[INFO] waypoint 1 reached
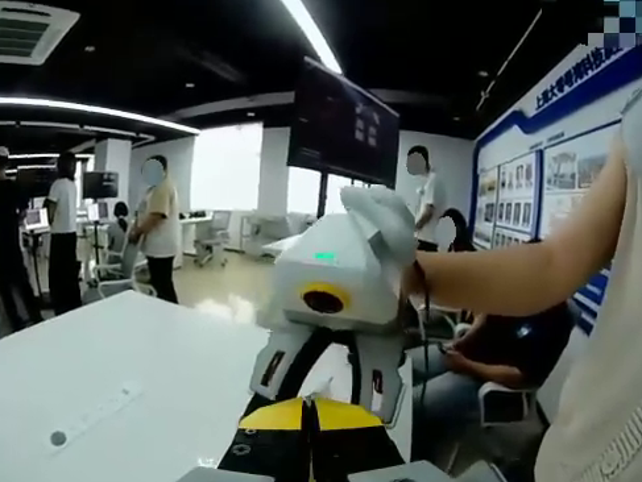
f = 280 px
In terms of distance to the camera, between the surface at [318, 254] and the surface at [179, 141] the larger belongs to the surface at [179, 141].
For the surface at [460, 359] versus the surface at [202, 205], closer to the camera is the surface at [460, 359].
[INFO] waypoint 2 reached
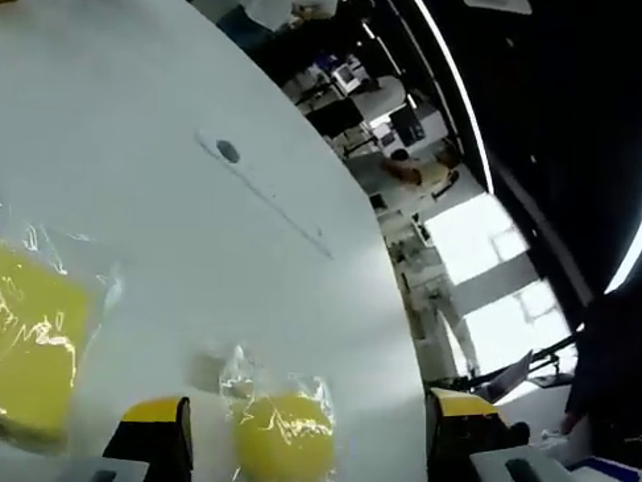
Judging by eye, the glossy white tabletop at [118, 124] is 0.20 metres from the camera.
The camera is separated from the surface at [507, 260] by 4.46 metres.
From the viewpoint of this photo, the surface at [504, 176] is 4.22 metres away.
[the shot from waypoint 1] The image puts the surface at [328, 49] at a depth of 2.10 metres.
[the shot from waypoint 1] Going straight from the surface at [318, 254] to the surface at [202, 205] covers 5.99 metres.
